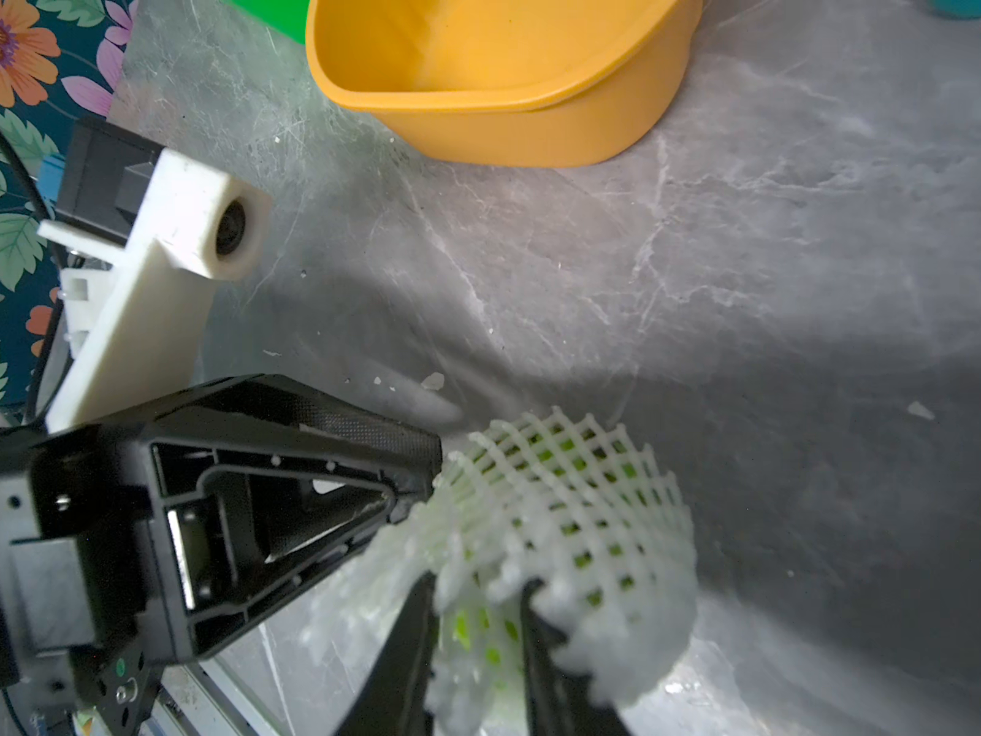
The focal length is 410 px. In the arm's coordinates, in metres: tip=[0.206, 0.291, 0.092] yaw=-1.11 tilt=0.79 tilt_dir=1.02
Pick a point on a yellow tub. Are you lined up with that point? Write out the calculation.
Yellow tub: pixel (427, 49)
Spot straight below the gripper: (469, 593)
Offset right in the image ≈ -0.065 m
Offset up in the image ≈ 0.230 m
Image right, in the arm's axes = (cos(yaw), sin(yaw)) = (cos(-1.11), sin(-1.11)) = (0.445, -0.896)
Image up, in the arm's axes = (-sin(yaw), cos(yaw)) = (0.896, 0.445)
Move = offset right × image right + offset up × image up = -0.065 × (0.445, -0.896) + 0.230 × (0.896, 0.445) = (0.177, 0.161) m
New position = tip + move = (0.206, 0.291) + (0.177, 0.161) = (0.383, 0.452) m
Length of the move = √(0.177² + 0.161²) = 0.239 m
Lined up (within 0.02 m)? 0.239 ≥ 0.02, so no
